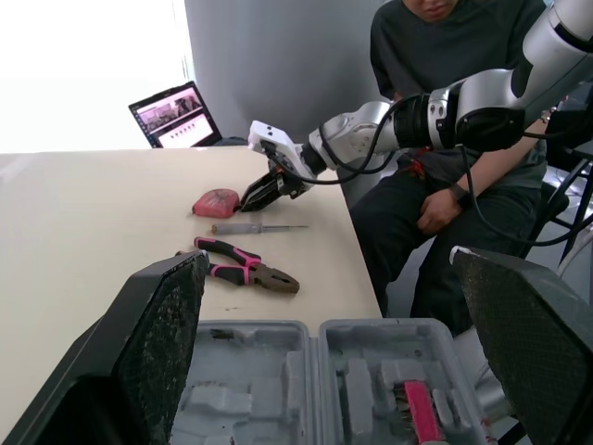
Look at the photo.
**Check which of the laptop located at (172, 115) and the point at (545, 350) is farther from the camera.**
The laptop located at (172, 115)

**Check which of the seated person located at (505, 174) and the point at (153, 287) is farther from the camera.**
The seated person located at (505, 174)

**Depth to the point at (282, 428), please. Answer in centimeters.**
26.6 centimeters

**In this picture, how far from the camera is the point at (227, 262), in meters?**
0.427 meters

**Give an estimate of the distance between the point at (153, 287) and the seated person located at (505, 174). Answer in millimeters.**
963 millimeters

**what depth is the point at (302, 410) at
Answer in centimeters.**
27.0 centimeters

